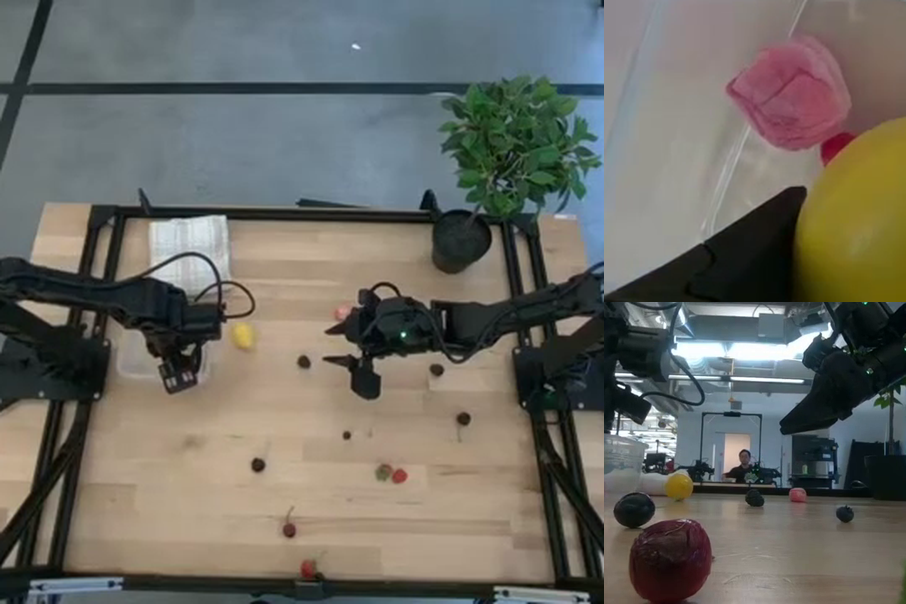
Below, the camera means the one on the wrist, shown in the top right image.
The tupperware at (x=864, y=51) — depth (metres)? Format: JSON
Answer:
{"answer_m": 0.125}
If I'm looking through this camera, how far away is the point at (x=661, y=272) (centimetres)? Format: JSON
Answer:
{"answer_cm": 7.1}
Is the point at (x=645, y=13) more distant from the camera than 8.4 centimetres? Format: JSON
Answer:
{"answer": true}
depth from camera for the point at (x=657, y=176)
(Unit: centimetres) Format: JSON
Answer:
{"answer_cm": 15.5}
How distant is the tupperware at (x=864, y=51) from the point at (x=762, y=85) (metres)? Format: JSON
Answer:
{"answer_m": 0.035}
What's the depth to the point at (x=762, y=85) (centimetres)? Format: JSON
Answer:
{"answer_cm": 10.8}
